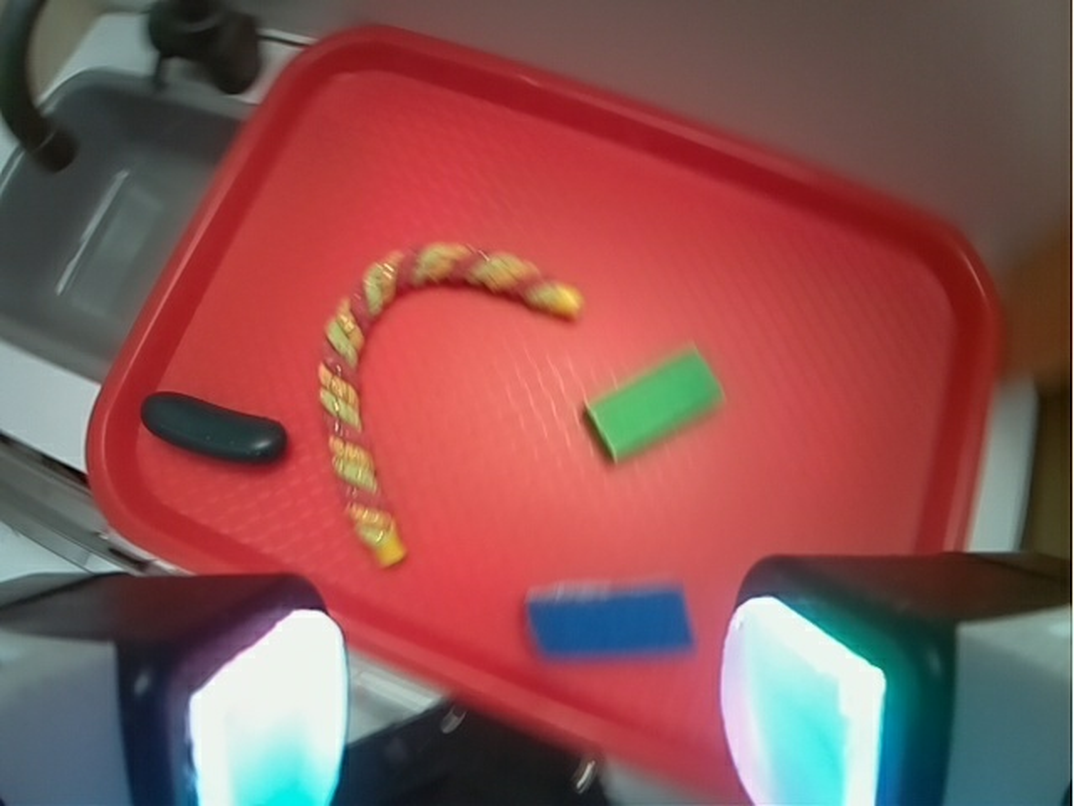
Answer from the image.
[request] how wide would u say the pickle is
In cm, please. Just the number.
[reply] 2.4
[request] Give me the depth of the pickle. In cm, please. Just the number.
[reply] 25.4
